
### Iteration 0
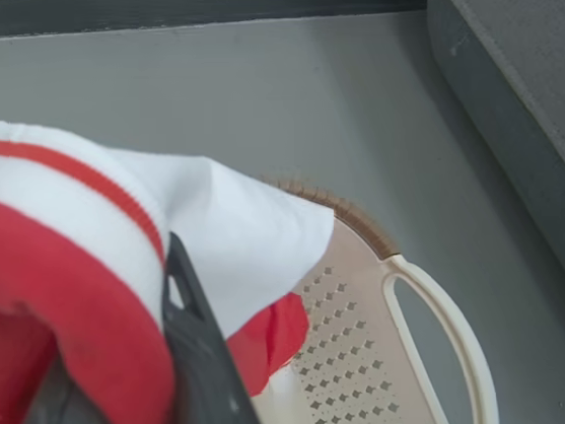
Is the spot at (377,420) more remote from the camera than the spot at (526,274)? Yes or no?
No.


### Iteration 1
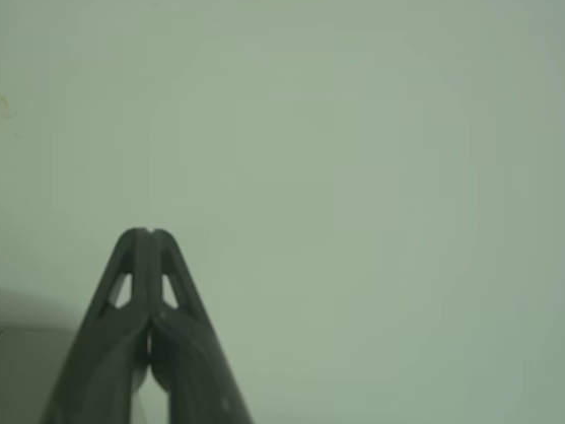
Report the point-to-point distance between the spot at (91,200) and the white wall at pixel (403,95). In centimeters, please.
41.3

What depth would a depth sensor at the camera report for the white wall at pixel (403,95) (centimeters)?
64.1

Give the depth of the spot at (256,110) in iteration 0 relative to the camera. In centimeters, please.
51.5

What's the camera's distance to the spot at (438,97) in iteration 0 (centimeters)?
61.5

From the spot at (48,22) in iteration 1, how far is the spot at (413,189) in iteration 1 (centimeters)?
49.3

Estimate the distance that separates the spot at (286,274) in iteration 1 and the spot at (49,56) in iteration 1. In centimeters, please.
43.0

